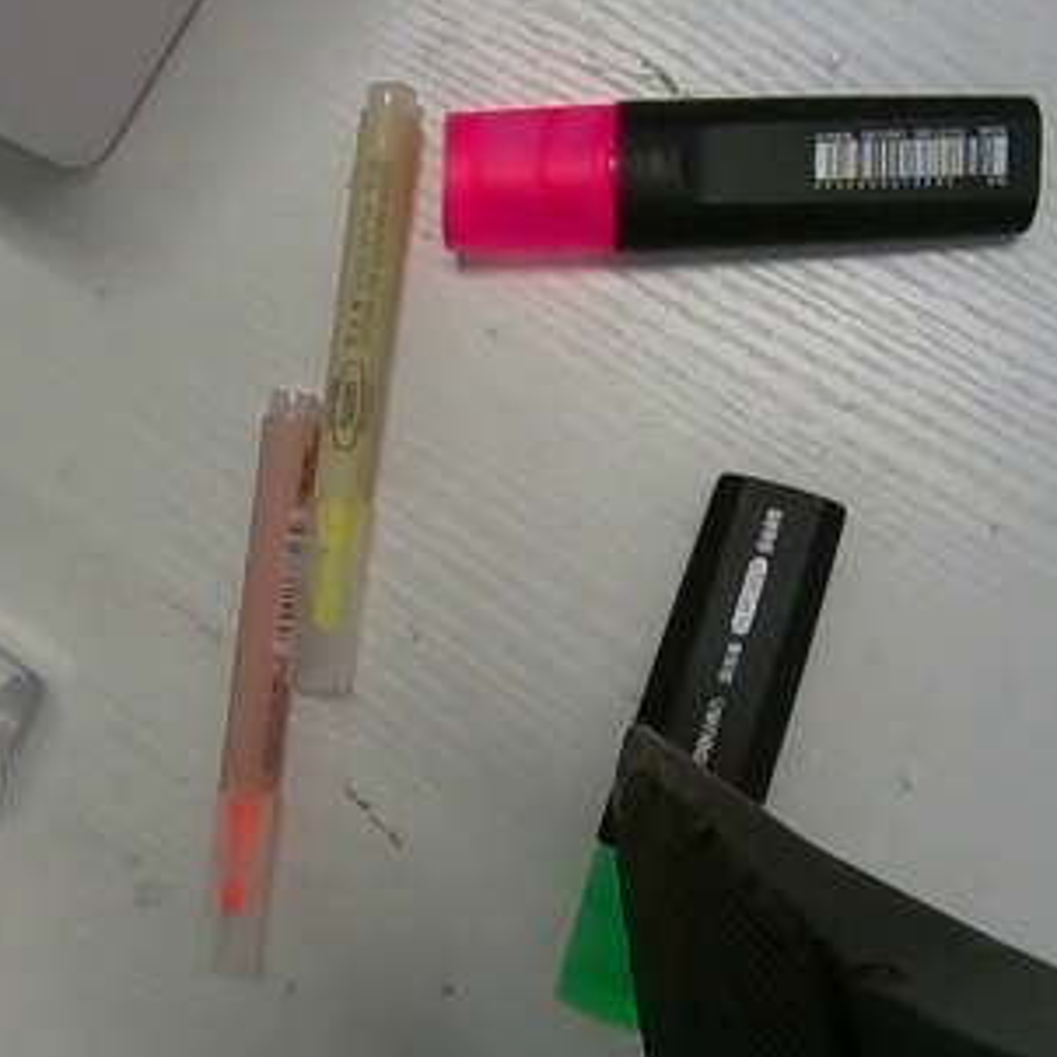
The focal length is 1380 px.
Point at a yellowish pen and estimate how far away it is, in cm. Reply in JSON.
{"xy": [351, 393], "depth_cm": 26.8}
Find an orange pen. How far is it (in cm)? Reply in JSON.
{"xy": [257, 687], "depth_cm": 27.7}
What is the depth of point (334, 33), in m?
0.27
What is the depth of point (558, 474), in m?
0.27
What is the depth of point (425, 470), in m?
0.27
